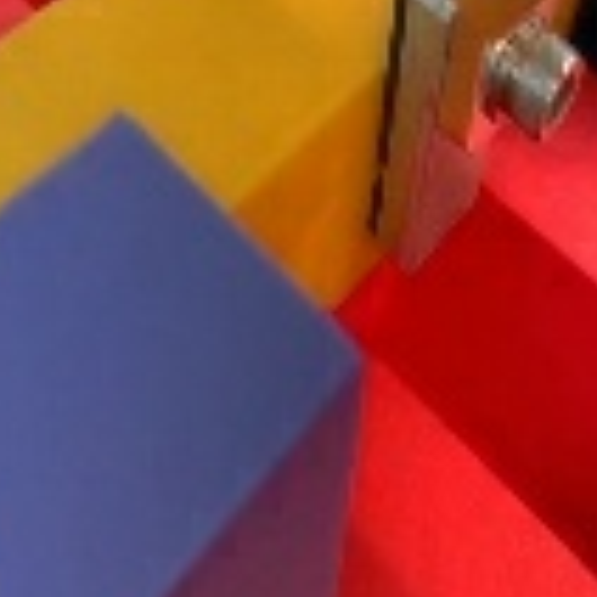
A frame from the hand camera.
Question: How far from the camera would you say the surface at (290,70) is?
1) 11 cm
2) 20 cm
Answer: 1

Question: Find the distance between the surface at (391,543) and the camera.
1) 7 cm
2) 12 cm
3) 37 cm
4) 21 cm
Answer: 2

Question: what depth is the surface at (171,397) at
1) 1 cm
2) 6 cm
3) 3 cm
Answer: 2

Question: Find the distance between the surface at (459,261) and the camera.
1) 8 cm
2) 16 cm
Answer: 2

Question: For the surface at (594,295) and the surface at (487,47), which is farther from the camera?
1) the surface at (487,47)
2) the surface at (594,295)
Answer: 2

